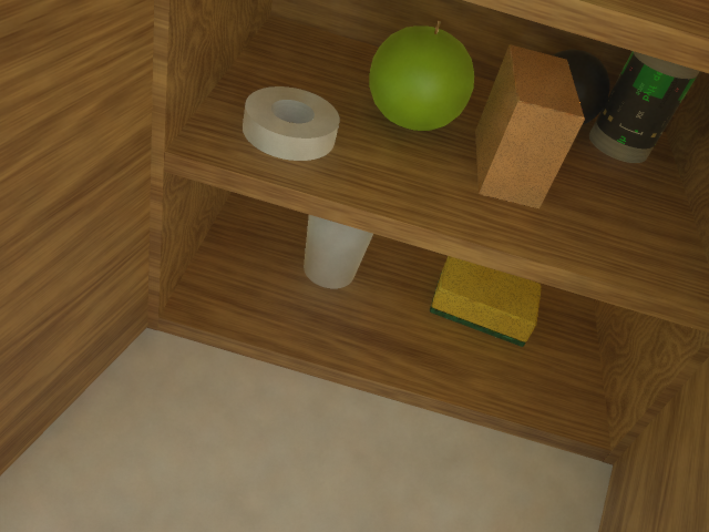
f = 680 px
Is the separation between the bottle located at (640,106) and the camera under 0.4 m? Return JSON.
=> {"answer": false}
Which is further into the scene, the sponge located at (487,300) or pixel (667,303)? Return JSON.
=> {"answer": "sponge located at (487,300)"}
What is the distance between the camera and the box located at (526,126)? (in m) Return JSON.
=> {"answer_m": 0.463}
